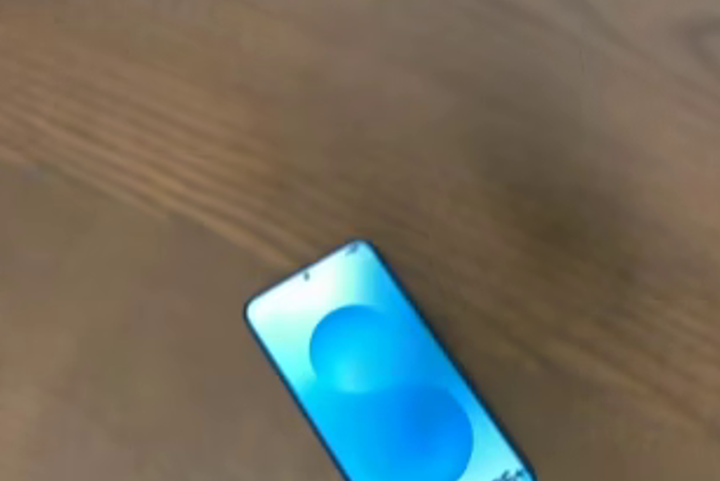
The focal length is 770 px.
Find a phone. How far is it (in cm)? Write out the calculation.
Position in the image: (437, 472)
Edge pixels: (326, 448), (450, 364)
Span in the image = √((450 − 326)² + (448 − 364)²) = 150 px
True span ≈ 7.3 cm
Distance from the camera = focal length × true span ÷ span in the image = 770 × 7.3 ÷ 150 = 37.5 cm
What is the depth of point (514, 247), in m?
0.420
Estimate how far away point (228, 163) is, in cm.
42.0
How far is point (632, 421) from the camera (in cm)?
39.0
